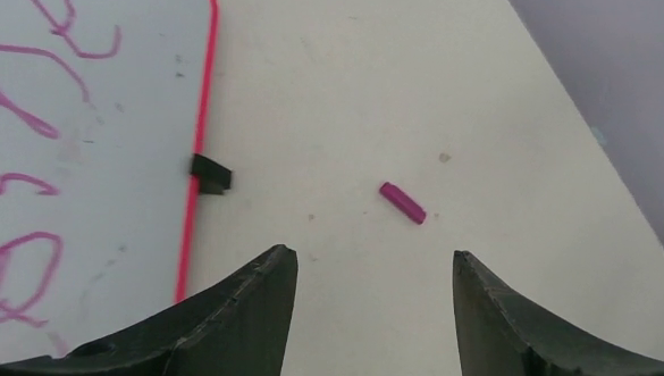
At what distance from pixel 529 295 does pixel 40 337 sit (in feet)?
1.15

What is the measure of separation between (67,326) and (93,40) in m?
0.14

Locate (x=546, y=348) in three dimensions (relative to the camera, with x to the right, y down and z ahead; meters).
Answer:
(0.033, 0.025, 0.071)

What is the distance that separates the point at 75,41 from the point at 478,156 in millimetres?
309

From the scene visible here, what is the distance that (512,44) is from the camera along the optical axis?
47.8 cm

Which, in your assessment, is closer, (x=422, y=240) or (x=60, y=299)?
(x=60, y=299)

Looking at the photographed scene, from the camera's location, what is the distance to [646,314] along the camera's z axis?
17.74 inches

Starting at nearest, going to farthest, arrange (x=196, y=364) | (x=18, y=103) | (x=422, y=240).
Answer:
(x=196, y=364) → (x=18, y=103) → (x=422, y=240)

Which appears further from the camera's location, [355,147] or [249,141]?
[355,147]

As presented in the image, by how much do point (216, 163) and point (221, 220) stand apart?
4.3 cm

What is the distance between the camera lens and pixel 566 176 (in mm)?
459

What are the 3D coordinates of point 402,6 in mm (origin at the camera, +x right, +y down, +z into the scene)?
(64, -163, 441)

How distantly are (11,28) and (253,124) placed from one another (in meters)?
0.15

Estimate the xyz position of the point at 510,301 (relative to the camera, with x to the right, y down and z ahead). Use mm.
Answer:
(37, 23, 96)

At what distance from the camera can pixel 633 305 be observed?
1.469 ft

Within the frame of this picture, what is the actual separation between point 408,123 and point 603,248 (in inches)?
9.23

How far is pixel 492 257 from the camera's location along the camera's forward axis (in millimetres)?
405

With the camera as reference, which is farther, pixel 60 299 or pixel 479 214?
pixel 479 214

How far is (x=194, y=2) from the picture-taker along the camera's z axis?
1.073 feet

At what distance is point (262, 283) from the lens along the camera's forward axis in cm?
11.7

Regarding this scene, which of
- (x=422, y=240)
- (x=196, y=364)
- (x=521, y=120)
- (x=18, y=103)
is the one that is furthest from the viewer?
(x=521, y=120)

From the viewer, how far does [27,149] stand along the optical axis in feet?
0.79

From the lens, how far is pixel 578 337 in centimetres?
7.8
